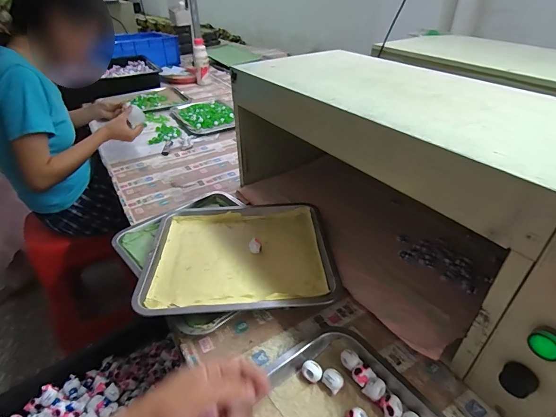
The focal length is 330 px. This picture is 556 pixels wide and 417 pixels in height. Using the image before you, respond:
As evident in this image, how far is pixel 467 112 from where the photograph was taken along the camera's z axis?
1.390 ft

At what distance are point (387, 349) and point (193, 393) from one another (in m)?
0.285

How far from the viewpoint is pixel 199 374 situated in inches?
12.11

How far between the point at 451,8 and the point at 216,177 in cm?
183.4

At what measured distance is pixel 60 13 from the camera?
896 mm

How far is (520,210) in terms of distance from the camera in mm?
300

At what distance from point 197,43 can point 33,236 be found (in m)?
1.033

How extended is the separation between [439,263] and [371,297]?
145mm

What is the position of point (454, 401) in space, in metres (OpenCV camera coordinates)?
(0.215, 0.236, 0.405)

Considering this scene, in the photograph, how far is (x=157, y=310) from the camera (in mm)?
467

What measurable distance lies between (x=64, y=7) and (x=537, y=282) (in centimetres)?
117.4

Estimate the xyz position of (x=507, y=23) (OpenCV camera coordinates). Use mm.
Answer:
(1199, -967, 1732)

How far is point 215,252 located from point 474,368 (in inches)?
16.13

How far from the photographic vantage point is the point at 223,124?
1120 mm

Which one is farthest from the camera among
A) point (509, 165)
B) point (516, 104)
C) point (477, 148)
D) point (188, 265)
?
point (188, 265)

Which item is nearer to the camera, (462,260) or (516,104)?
(516,104)

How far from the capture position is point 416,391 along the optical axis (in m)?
0.403

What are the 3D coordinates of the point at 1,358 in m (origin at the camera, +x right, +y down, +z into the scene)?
(-0.995, 0.538, 1.191)

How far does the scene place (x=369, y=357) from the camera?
438 mm

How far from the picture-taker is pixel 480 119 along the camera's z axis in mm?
405

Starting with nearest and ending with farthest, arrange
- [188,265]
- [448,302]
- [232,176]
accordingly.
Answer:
[448,302]
[188,265]
[232,176]

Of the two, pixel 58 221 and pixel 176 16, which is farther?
pixel 176 16
